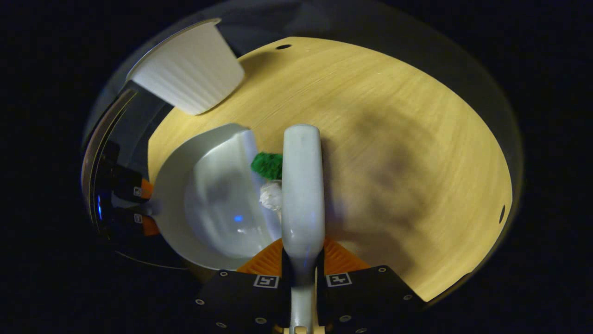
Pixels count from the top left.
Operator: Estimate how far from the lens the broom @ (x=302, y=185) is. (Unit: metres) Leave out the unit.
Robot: 0.115
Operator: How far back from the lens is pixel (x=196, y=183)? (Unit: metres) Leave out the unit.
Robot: 0.205
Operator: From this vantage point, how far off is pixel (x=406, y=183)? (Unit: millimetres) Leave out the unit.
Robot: 143
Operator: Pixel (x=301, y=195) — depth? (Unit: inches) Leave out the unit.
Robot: 4.5
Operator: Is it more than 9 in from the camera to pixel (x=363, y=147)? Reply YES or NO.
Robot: NO.
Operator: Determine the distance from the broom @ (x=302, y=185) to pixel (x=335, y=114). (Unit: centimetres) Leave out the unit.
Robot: 13.5
